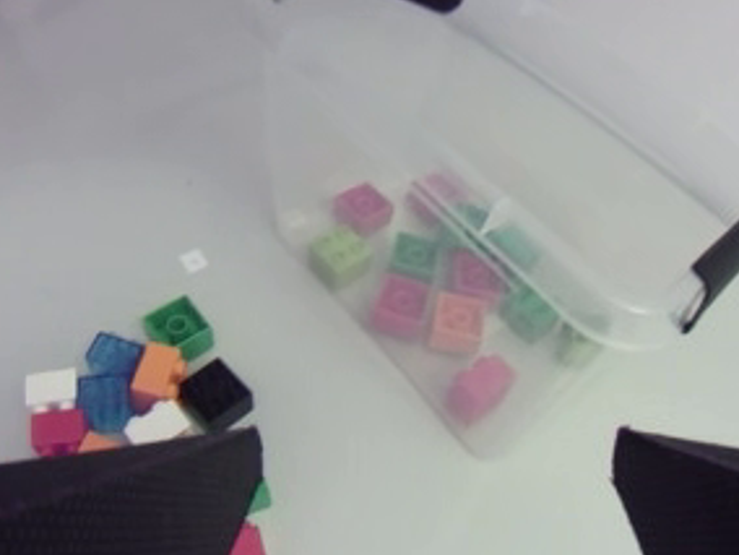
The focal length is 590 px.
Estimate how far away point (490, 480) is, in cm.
32.8
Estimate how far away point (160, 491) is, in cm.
6.6
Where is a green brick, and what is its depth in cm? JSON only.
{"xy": [175, 324], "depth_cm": 32.7}
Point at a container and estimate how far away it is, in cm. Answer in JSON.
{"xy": [516, 214], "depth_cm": 20.4}
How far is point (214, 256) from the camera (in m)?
0.390
